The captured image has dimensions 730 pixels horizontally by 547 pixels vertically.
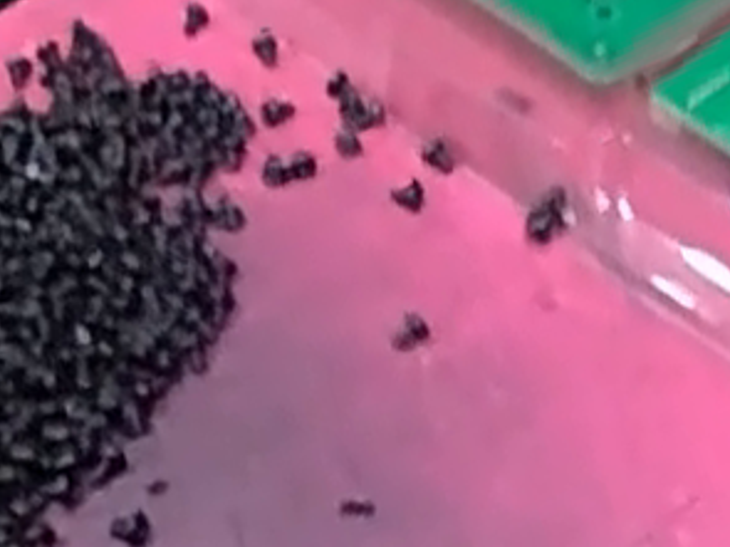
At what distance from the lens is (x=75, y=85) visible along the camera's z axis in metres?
0.363

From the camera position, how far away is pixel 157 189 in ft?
1.121

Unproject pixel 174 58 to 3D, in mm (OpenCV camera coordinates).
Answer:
(-39, -44, 373)

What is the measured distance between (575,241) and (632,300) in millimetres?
19

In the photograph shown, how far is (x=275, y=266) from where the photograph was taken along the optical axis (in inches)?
12.93

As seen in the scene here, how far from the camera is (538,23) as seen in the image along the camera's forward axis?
0.351m

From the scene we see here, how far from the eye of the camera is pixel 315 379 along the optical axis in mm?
309

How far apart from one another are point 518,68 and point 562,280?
0.156 ft

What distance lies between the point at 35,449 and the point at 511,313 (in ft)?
0.273

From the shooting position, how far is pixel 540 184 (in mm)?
333

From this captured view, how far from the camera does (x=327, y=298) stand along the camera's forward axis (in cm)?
32.0

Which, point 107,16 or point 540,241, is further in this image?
point 107,16

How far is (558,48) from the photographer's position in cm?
34.7

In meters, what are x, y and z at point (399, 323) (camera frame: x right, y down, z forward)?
(0.006, 0.008, 0.315)

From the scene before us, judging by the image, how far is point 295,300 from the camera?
32.2cm

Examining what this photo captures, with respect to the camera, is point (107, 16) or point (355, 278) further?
point (107, 16)

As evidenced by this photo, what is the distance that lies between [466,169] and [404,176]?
0.012 meters

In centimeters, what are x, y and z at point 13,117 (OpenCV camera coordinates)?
(-6.6, -3.0, 35.1)

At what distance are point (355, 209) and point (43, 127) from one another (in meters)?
0.063

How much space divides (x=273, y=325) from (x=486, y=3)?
81mm
